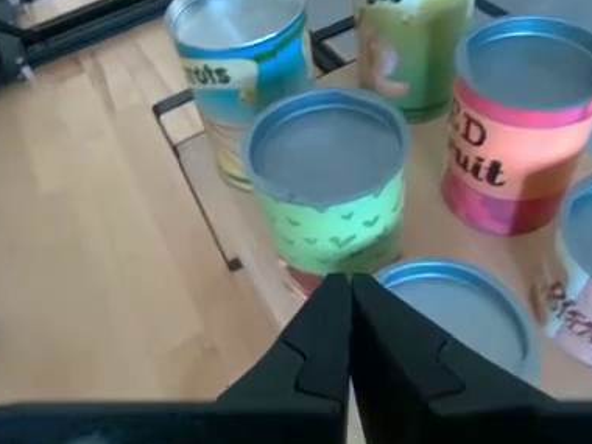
Input: Can you measure point (38, 148) to point (466, 14) (millimetres)?
Output: 504 mm
Input: Which is farther from the spot the photo was taken from, point (38, 148) or point (466, 14)?
Output: point (38, 148)
Input: Find the distance between point (86, 310) and the camera. [millimetres]
Output: 440 mm
Input: From this vantage point, how far off is point (56, 103) (millimetres)?
Output: 635 mm
